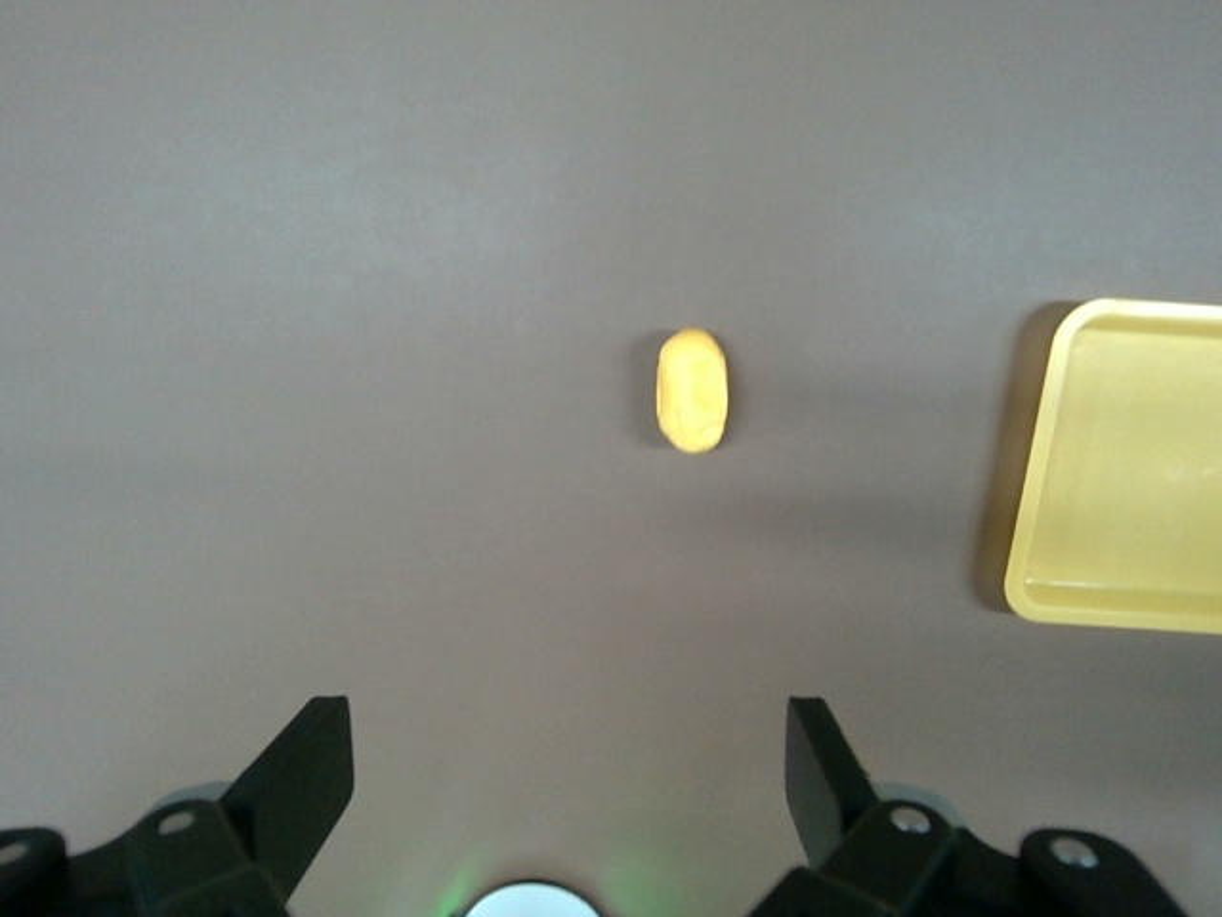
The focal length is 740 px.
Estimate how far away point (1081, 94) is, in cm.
53.5
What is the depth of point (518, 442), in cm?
60.5
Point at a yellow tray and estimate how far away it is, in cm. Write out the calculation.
Position in the image: (1117, 530)
Edge pixels: (1113, 300), (1113, 625)
Apparent size = 625 - 300 = 325 px
Physical size ≈ 26.6 cm
Depth = focal length * physical size / apparent size = 740 * 26.6 / 325 = 60.6 cm
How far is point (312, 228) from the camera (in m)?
0.569
